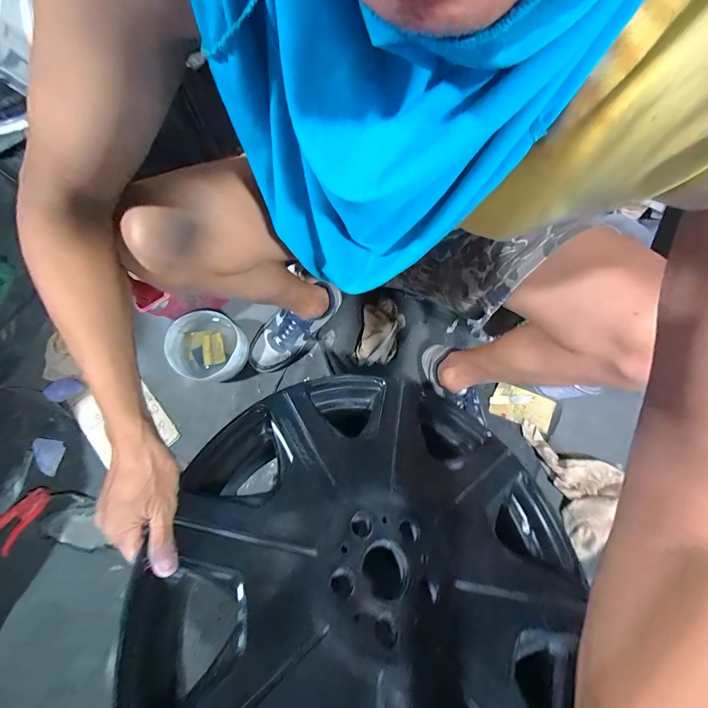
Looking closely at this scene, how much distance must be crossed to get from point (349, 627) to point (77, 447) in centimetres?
76.7

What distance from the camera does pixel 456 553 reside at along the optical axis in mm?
417

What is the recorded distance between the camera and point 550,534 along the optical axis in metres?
0.45

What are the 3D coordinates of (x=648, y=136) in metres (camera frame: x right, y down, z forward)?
(0.136, -0.101, 0.142)

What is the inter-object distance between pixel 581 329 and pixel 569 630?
1.270 feet

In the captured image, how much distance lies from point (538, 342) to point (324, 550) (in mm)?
388

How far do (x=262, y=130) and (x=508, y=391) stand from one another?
0.73 metres

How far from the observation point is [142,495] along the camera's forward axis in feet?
0.99

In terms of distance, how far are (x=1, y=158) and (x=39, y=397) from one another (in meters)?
0.60

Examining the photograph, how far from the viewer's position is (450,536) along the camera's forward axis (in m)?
0.43

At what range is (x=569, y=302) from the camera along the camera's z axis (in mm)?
346

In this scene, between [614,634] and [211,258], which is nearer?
[614,634]

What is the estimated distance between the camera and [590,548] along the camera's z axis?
2.149 feet

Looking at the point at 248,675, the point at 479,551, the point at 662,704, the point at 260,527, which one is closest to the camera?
the point at 662,704

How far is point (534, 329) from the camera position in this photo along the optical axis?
42.8 cm

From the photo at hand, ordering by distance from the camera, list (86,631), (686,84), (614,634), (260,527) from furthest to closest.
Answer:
1. (86,631)
2. (260,527)
3. (614,634)
4. (686,84)

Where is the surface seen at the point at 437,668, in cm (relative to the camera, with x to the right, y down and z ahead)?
(9.3, 34.8, 33.9)

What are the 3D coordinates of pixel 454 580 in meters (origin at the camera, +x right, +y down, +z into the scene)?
(0.130, 0.294, 0.397)

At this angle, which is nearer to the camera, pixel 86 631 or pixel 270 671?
pixel 270 671

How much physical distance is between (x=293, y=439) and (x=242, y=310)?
17.51 inches

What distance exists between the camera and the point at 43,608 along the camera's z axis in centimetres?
63.1

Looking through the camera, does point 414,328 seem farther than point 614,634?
Yes

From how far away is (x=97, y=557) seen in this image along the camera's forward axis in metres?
0.68
